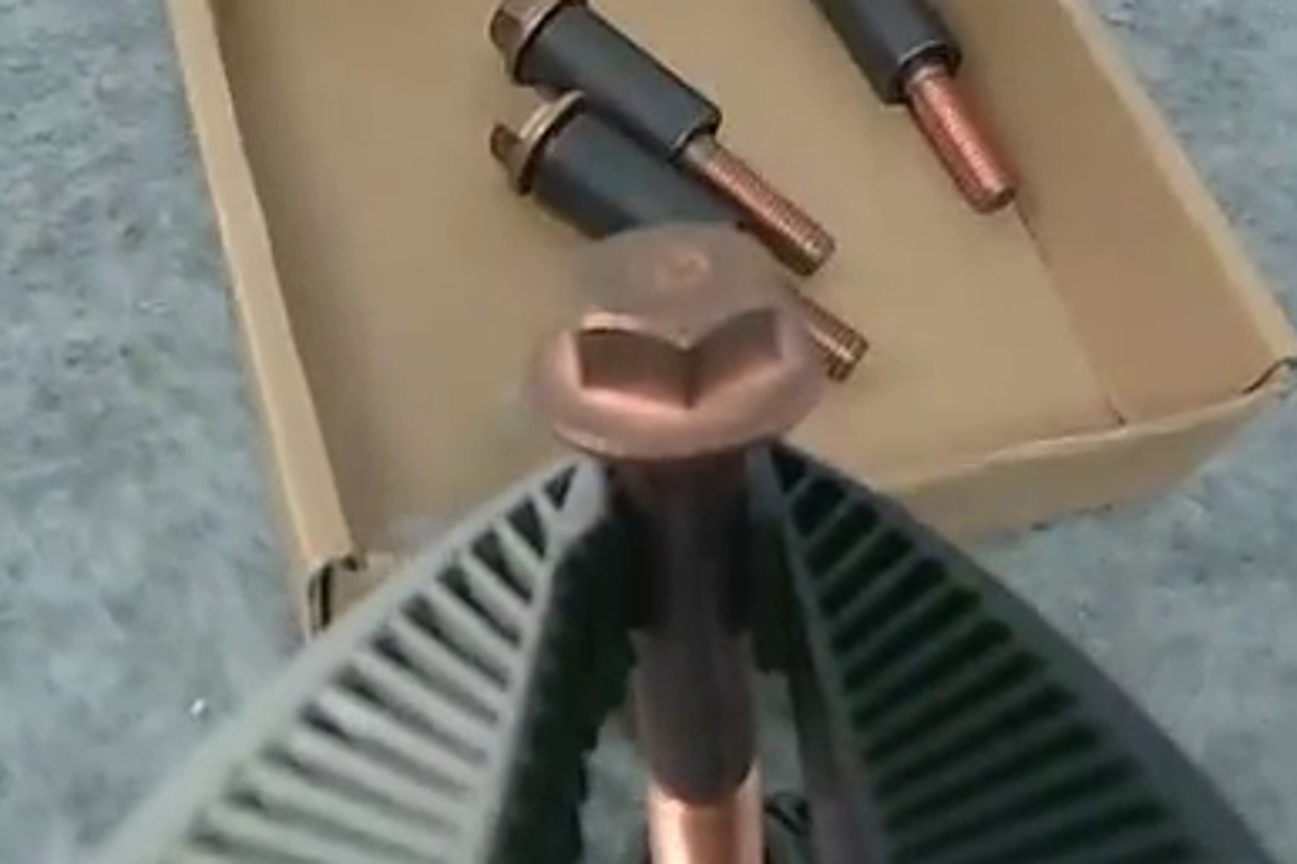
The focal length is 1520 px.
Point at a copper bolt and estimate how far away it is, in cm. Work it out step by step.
Pixel: (939, 109)
Opposite edges: (916, 68), (999, 206)
Size in the image = √((999 - 916)² + (206 - 68)²) = 161 px
Real size ≈ 4.0 cm
Distance from the camera = focal length · real size / size in the image = 1520 · 4.0 / 161 = 37.8 cm
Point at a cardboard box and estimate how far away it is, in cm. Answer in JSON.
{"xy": [1073, 344], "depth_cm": 35.6}
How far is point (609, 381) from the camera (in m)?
0.112
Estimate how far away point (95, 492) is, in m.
0.285
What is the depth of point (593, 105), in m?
0.331
